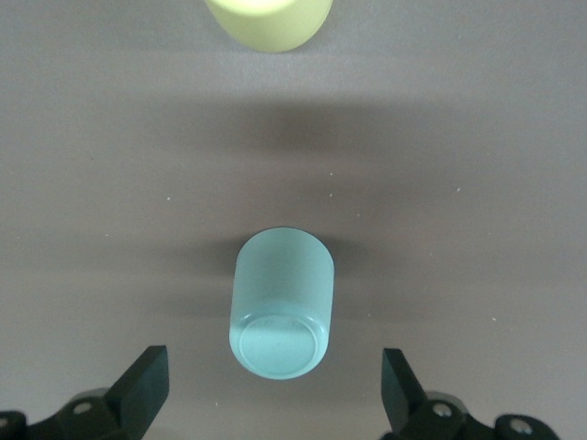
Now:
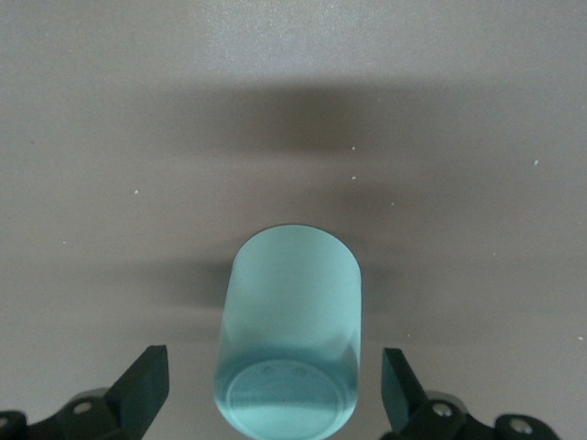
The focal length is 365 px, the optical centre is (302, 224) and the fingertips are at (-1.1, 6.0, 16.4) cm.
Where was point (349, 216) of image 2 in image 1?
[328, 223]
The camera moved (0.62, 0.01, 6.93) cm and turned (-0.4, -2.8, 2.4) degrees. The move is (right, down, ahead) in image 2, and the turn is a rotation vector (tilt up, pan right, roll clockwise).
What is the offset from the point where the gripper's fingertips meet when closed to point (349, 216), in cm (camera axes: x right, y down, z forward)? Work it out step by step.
Same point in image 1: (328, 223)
Lens distortion: small
With the camera's turn undone = (328, 223) rotated by (0.4, 2.8, -2.4) degrees = (346, 219)
Shift in x = 346 − 349 = -3 px, too small to triangulate
Depth by eye ≈ 19.4 cm
Right of the camera = (x − centre x) × depth / focal length = (349 − 302) × 19.4 / 365 = 2.5 cm
Down from the camera = (y − centre y) × depth / focal length = (216 − 224) × 19.4 / 365 = -0.4 cm
Offset = (right, down, depth) − fingertips = (2.5, -0.4, 19.4) − (-1.1, 6.0, 16.4) = (3.6, -6.4, 3.0) cm
Would the fingertips close on that exact spot? no
